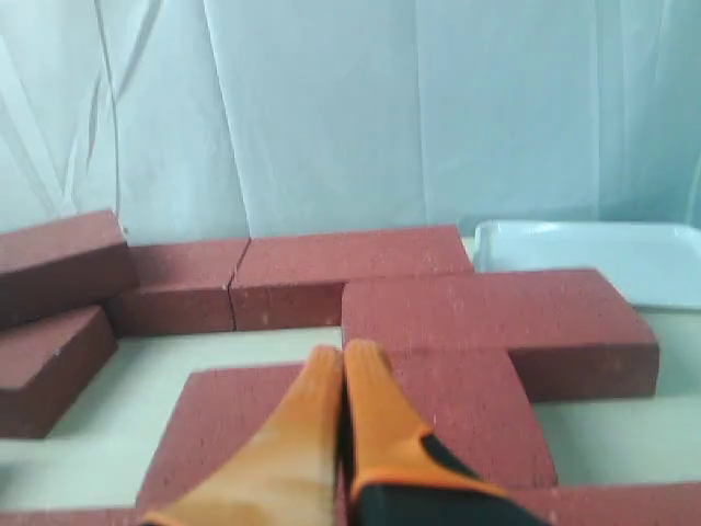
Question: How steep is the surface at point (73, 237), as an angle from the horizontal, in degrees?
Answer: About 1°

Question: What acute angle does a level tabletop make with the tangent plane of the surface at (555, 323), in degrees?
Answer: About 0°

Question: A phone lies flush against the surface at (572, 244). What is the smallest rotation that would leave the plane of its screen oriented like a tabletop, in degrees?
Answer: About 3°

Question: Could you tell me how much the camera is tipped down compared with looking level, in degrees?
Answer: About 27°

